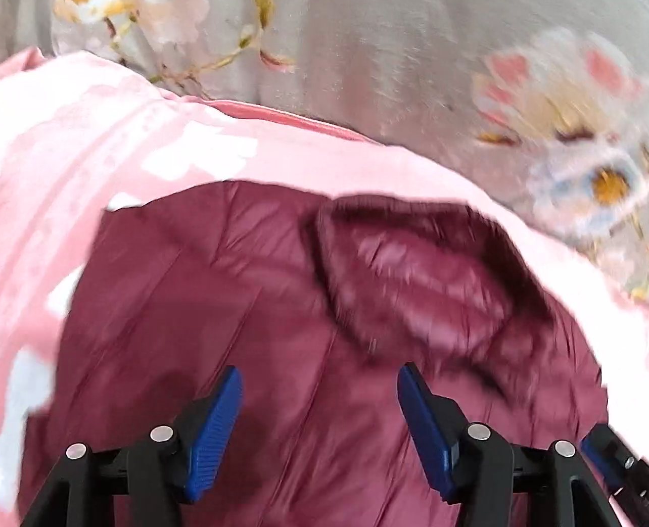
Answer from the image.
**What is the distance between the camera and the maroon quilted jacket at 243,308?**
19.3cm

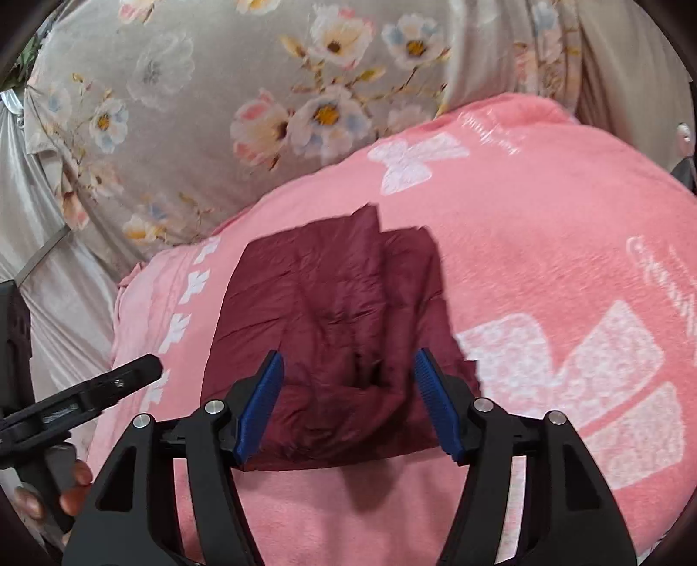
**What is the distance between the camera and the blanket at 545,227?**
27.4cm

